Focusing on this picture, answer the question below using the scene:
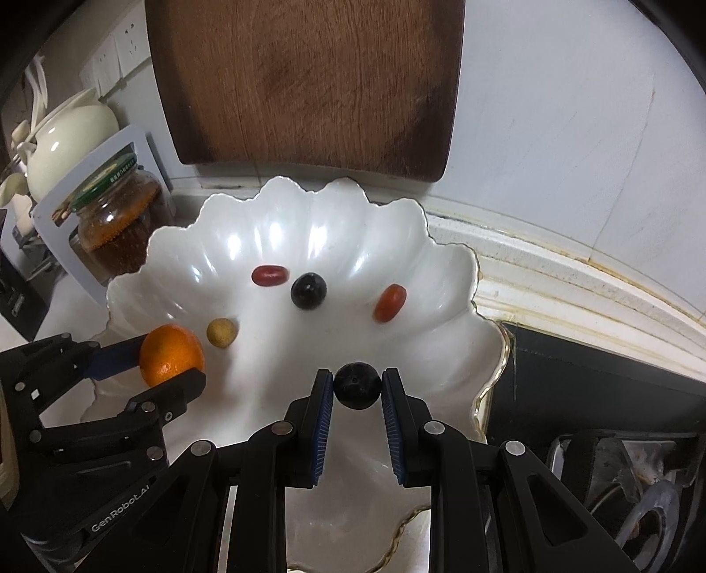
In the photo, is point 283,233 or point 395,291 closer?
point 395,291

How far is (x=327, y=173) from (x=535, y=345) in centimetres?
23.2

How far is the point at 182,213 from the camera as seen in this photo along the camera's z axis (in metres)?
0.315

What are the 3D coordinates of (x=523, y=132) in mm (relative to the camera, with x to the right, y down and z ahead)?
(116, -119, 136)

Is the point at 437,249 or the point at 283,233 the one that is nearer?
the point at 437,249

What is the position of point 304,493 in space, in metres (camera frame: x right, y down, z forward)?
(-0.031, 0.114, 0.132)

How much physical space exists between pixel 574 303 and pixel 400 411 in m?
0.240

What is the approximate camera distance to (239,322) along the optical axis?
211mm

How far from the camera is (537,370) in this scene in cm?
17.5

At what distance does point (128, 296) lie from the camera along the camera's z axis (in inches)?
6.67

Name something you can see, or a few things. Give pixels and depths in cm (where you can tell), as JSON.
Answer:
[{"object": "cream ceramic teapot", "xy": [66, 141]}, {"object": "dark round grape", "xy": [356, 385], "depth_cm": 11.3}, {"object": "orange", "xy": [171, 355], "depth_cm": 12.4}]

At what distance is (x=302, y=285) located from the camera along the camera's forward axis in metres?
0.200

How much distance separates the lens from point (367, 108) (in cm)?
13.8

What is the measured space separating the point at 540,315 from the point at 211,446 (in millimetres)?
255

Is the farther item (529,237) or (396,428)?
(529,237)

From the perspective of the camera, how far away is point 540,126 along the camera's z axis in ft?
0.412

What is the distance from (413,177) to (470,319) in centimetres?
10.0

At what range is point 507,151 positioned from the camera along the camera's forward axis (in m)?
0.153
